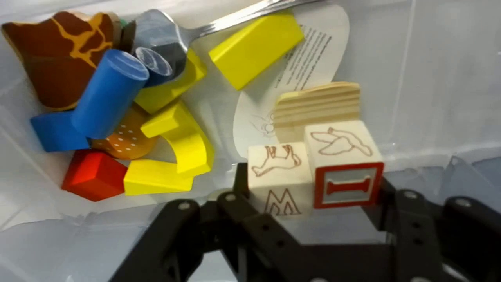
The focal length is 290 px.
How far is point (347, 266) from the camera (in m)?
0.086
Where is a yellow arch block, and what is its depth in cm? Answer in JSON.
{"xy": [173, 123], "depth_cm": 21.7}
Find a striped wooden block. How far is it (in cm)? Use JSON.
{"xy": [324, 104], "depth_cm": 22.6}
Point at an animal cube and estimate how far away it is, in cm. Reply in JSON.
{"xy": [346, 163], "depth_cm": 12.7}
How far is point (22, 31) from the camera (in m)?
0.189
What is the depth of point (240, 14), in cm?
18.9
